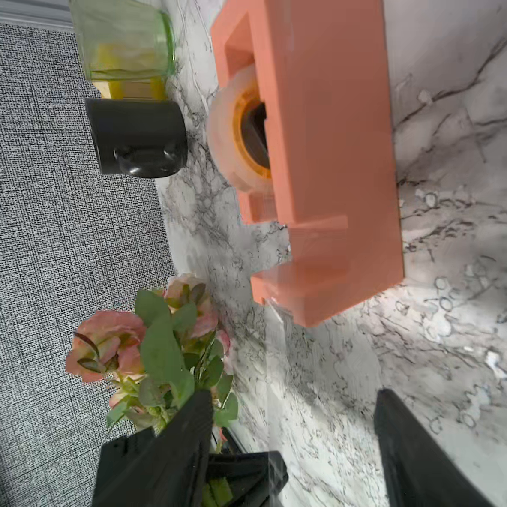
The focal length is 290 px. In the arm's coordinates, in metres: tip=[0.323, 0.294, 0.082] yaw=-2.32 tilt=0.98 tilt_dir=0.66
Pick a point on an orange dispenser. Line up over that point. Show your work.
Orange dispenser: pixel (309, 42)
Where the gripper would land: (426, 332)
Gap right in the picture: about -0.031 m
Gap up in the picture: about 0.109 m
Picture right, in the arm's axes = (cos(yaw), sin(yaw)) = (cos(-2.32), sin(-2.32)) = (-0.681, -0.732)
Picture up, in the arm's axes = (-sin(yaw), cos(yaw)) = (0.732, -0.681)
Move = gap right * picture right + gap up * picture up = -0.031 * (-0.681, -0.732) + 0.109 * (0.732, -0.681) = (0.101, -0.052) m
New position = tip + move = (0.323, 0.294) + (0.101, -0.052) = (0.424, 0.242) m
Length of the move = sqrt(0.101^2 + (-0.052)^2) = 0.114 m
Lined up to begin with (within 0.02 m)? 0.114 >= 0.02, so no
